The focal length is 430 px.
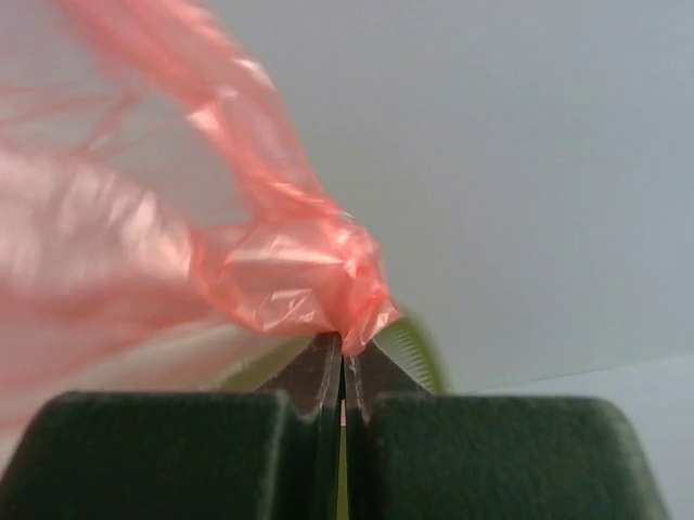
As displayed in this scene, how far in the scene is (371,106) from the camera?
0.42 meters

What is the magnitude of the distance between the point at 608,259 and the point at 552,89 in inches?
8.25

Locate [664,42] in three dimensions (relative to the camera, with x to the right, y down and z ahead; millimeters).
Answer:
(272, -191, 363)

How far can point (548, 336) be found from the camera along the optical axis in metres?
0.56

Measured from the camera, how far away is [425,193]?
0.47 metres

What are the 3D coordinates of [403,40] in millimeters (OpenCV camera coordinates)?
(51, -203, 384)

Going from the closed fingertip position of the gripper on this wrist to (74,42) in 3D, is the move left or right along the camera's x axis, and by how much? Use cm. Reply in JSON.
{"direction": "left", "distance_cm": 16.5}

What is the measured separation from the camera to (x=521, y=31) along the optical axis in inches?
14.54

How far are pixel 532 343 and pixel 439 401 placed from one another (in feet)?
1.94

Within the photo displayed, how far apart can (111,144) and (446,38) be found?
293 mm

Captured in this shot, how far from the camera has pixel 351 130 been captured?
1.438 feet

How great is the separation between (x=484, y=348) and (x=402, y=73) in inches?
14.72

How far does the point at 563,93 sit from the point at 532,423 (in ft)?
1.45

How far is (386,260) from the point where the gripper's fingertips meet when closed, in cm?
38.2

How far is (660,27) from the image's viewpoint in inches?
14.07

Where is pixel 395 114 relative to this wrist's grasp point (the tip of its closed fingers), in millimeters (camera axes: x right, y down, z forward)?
(49, -169, 274)

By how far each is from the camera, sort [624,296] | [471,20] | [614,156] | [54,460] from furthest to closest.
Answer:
[624,296] > [614,156] > [471,20] > [54,460]

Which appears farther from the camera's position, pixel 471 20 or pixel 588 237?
pixel 588 237

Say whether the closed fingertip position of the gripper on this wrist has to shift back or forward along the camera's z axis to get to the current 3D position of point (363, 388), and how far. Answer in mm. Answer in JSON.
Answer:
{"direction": "back", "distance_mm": 68}

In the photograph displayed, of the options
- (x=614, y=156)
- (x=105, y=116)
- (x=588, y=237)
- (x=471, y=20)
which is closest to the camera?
(x=105, y=116)

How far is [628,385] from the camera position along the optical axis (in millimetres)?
526

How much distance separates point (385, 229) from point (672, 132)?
0.29 metres

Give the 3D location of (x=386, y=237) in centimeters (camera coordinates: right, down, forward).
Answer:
(4.7, -3.2, 50.8)

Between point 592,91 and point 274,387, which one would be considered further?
point 592,91

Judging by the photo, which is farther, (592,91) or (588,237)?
(588,237)

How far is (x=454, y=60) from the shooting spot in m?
0.39

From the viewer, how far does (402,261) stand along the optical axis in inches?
20.63
